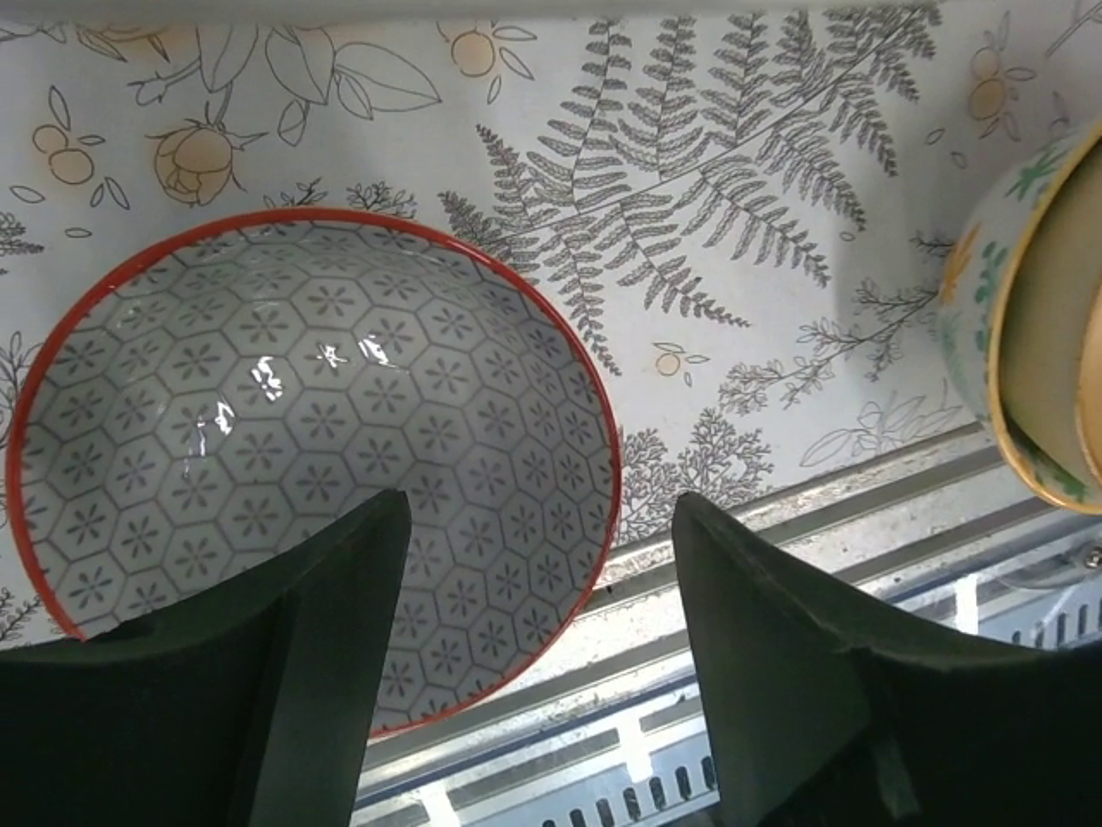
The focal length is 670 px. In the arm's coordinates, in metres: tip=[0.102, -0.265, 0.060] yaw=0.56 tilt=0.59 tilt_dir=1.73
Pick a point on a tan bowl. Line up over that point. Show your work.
Tan bowl: pixel (1051, 357)
Where the gripper would land: (514, 463)
Gap right in the image ~ 0.120 m
Gap up in the image ~ 0.030 m
Image right, in the arm's axes = (cos(yaw), sin(yaw)) = (cos(0.56), sin(0.56)) = (0.847, 0.531)
Image up, in the arm's axes = (-sin(yaw), cos(yaw)) = (-0.531, 0.847)
Move = gap right * image right + gap up * image up = 0.120 * (0.847, 0.531) + 0.030 * (-0.531, 0.847) = (0.086, 0.089) m
Goal = tip + move = (0.102, -0.265) + (0.086, 0.089) = (0.188, -0.176) m
Length of the move = sqrt(0.086**2 + 0.089**2) = 0.124 m
Lined up to begin with (within 0.02 m)? 0.124 >= 0.02, so no
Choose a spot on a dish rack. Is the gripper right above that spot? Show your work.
Dish rack: pixel (594, 739)
Where the gripper would land: (514, 463)
Gap right in the image ~ 0.033 m
Gap up in the image ~ -0.126 m
Image right, in the arm's axes = (cos(yaw), sin(yaw)) = (cos(0.56), sin(0.56)) = (0.847, 0.531)
Image up, in the arm's axes = (-sin(yaw), cos(yaw)) = (-0.531, 0.847)
Move = gap right * image right + gap up * image up = 0.033 * (0.847, 0.531) + (-0.126) * (-0.531, 0.847) = (0.095, -0.089) m
Goal = tip + move = (0.102, -0.265) + (0.095, -0.089) = (0.197, -0.354) m
Length of the move = sqrt(0.095**2 + (-0.089)**2) = 0.130 m
Lined up (within 0.02 m)? 0.130 >= 0.02, so no
